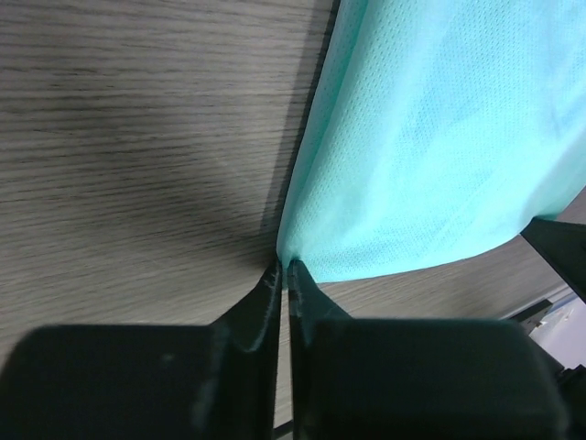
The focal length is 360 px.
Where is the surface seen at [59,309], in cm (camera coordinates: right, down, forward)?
(-7.3, 2.7, 11.1)

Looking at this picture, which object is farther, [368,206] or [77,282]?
[368,206]

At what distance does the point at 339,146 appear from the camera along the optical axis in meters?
0.122

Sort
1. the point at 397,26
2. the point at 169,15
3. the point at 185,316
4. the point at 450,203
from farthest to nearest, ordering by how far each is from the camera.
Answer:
the point at 450,203 > the point at 185,316 > the point at 397,26 > the point at 169,15

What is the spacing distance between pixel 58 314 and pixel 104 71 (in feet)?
0.253

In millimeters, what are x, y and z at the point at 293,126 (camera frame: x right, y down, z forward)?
(0, -31, 116)

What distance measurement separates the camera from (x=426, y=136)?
0.467 ft

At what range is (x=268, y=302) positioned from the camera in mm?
96

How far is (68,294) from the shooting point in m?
0.110

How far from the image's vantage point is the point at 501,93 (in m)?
0.150

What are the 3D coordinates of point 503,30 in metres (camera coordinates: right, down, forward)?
(0.077, -0.070, 0.131)

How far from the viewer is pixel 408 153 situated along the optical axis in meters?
0.143

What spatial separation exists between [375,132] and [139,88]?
7.6 cm

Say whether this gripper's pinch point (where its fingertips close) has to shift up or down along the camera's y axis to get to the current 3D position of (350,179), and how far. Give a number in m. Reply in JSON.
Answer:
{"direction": "up", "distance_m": 0.034}

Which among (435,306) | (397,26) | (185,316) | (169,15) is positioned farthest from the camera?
(435,306)

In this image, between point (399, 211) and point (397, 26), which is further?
point (399, 211)

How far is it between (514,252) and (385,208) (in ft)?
0.680

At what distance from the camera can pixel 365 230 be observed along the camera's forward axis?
0.512 ft

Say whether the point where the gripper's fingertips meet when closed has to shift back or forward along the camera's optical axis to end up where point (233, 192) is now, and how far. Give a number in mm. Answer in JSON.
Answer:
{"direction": "back", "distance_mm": 30}

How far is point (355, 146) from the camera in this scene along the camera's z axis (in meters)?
0.125

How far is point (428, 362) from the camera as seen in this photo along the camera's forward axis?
32 millimetres

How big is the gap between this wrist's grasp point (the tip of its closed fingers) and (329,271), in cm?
2.3

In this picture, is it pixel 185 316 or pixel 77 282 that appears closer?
pixel 77 282

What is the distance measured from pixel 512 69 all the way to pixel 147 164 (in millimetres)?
145

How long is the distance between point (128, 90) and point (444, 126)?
117 mm

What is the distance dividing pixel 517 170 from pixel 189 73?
0.180 metres

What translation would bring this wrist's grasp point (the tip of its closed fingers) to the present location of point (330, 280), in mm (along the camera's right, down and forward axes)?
(20, 9, 16)
